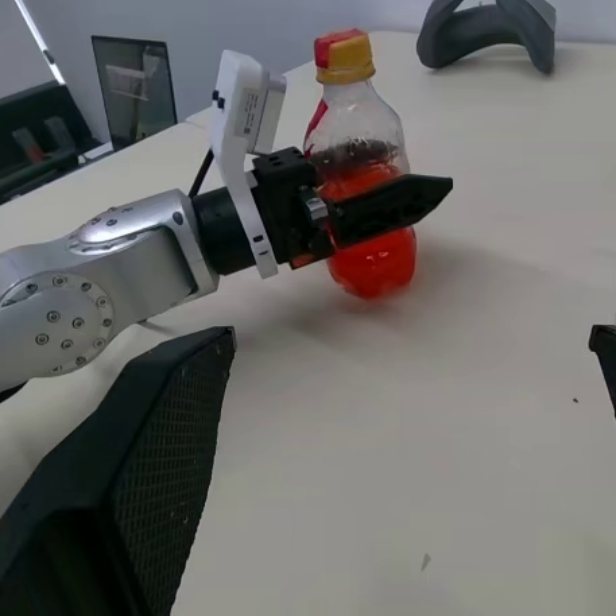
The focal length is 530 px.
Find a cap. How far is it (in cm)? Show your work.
Position in the image: (344, 53)
Edge pixels: (315, 61), (371, 53)
Apparent size = sqrt((371 - 315)**2 + (61 - 53)**2) = 57 px
Actual size ~ 2.9 cm
Distance from the camera = focal length * actual size / apparent size = 530 * 2.9 / 57 = 27.0 cm
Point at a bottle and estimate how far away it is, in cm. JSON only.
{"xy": [353, 143], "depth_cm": 29.1}
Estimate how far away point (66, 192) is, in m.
0.617
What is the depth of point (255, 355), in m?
0.335
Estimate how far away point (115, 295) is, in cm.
26.5
